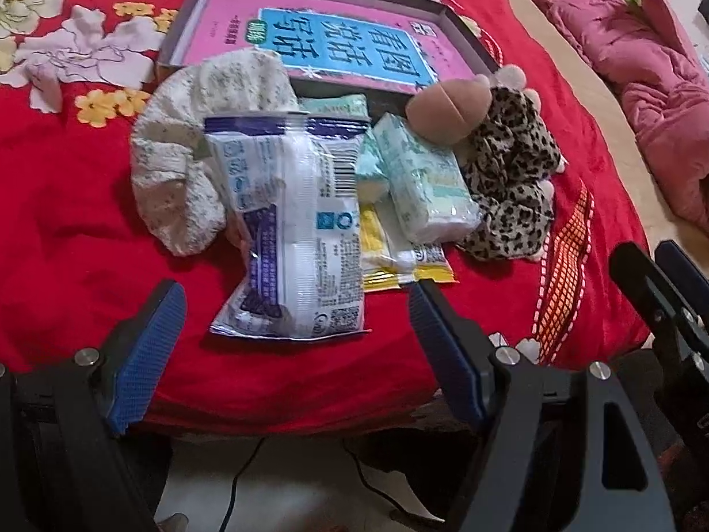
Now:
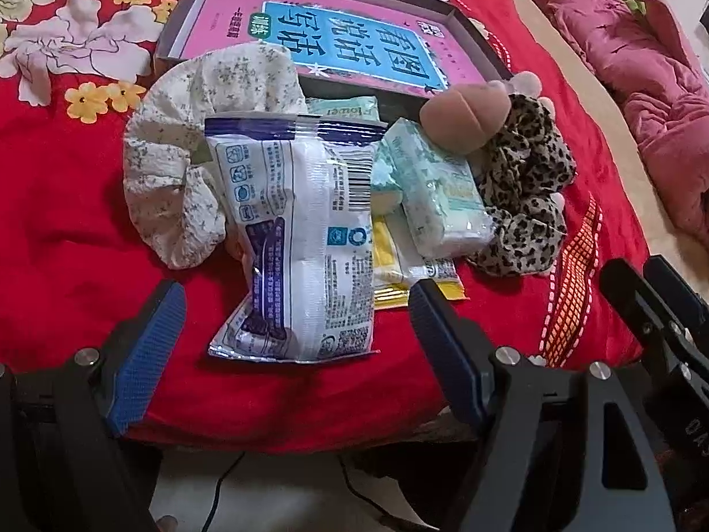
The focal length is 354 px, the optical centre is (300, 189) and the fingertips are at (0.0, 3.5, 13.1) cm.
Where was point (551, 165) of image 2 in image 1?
[534, 153]
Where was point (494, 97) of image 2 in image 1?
[476, 89]
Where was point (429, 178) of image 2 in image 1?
[414, 168]
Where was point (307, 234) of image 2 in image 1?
[297, 219]
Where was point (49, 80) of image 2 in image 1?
[59, 89]
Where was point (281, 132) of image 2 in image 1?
[272, 128]
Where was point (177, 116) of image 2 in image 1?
[179, 117]
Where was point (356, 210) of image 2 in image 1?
[342, 196]
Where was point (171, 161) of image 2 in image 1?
[175, 157]
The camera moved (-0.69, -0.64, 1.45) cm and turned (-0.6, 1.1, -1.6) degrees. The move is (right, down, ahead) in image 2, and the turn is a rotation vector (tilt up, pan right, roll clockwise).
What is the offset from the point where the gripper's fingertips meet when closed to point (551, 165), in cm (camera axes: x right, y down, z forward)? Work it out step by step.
Match in image 1: (534, 153)
Lens distortion: too large to triangulate
Depth ≈ 17.4 cm
Right of the camera ≈ 15.1 cm
Down from the camera ≈ -1.5 cm
Offset = (right, down, depth) − fingertips = (15.1, -1.5, 17.4) − (0.0, 3.5, 13.1) = (15.1, -5.0, 4.3) cm
Is that point where the fingertips would close? no
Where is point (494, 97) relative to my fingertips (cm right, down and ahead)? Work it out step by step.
Match in image 1: (476, 89)
Lens distortion: too large to triangulate
Depth ≈ 17.2 cm
Right of the camera ≈ 10.9 cm
Down from the camera ≈ -5.2 cm
Offset = (right, down, depth) − fingertips = (10.9, -5.2, 17.2) − (0.0, 3.5, 13.1) = (10.9, -8.7, 4.1) cm
Is that point where the fingertips would close? no
